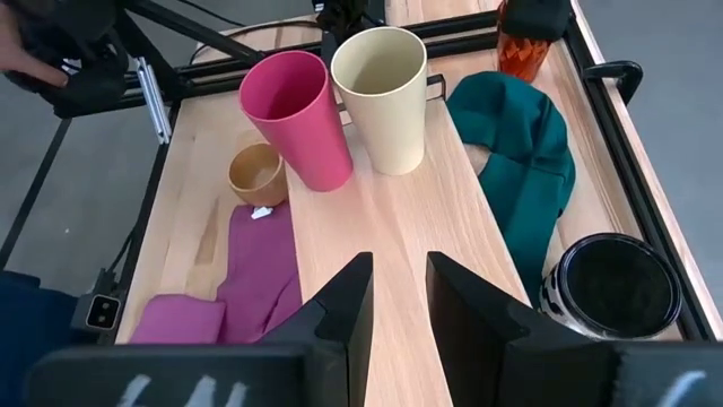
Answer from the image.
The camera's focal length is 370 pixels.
Prompt: Let me know the depth of the spot at pixel [455, 338]. Round it.
Response: 8 centimeters.

Prompt: Who's closer to the camera, the spot at pixel [481, 33] or the spot at pixel [281, 141]?
Response: The spot at pixel [281, 141].

Prompt: camera to the spot at pixel [600, 19] distance pls
Round it.
Response: 174 centimeters.

Prompt: Which one is closer to the lens, the spot at pixel [482, 27] or the spot at pixel [674, 156], in this image?
Response: The spot at pixel [482, 27].

